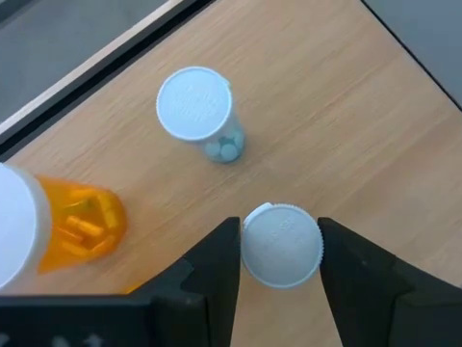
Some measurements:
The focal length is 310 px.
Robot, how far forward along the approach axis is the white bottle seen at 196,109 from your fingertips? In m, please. 0.008
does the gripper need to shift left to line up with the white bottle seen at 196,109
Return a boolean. True
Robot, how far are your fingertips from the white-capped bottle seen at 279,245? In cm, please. 1.2
